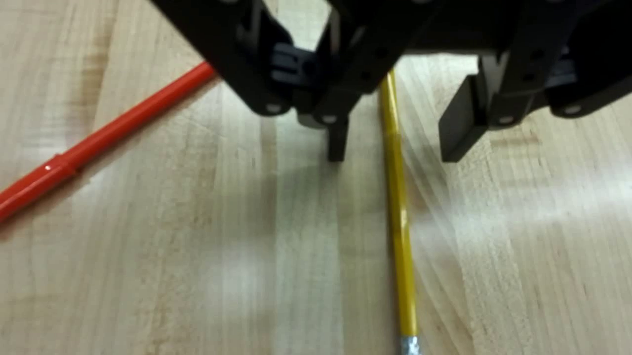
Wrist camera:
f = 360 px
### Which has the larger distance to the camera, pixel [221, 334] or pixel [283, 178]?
pixel [283, 178]

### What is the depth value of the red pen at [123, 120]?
15.5 cm

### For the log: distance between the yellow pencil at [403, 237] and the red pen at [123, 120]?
12.7 cm

